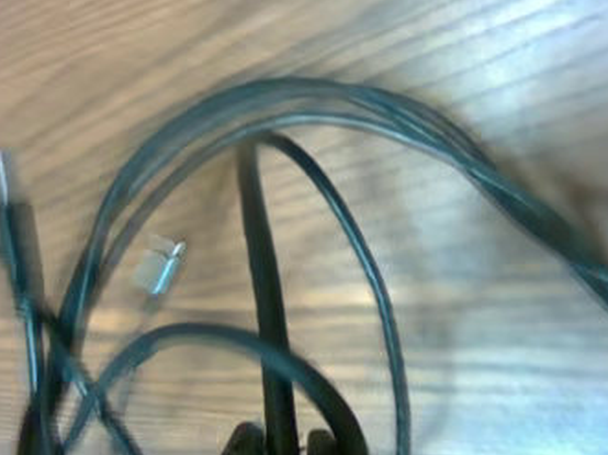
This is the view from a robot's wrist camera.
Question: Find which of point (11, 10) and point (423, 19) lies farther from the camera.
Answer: point (11, 10)

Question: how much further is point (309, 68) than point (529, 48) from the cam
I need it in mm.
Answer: 32mm

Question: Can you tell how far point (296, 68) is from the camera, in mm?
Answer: 235mm

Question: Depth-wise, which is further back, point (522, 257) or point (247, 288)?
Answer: point (247, 288)

